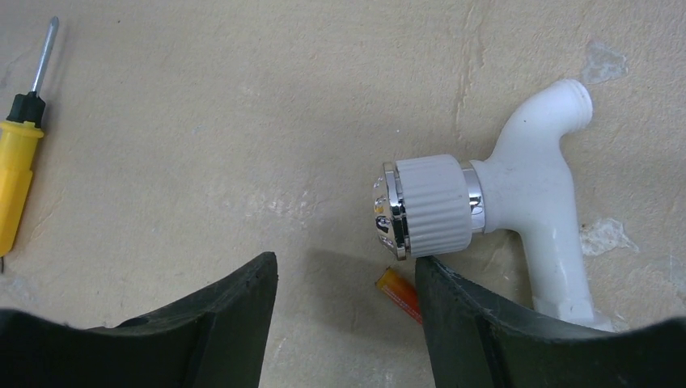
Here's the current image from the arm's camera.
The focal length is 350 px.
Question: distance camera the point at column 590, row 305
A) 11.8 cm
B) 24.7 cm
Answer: A)

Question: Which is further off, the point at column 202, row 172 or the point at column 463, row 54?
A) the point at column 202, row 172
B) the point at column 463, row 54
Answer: A)

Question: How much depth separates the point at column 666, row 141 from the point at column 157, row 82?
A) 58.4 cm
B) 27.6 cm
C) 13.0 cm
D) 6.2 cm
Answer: D)

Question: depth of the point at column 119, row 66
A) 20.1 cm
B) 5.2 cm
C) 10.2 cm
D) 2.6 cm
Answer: A)

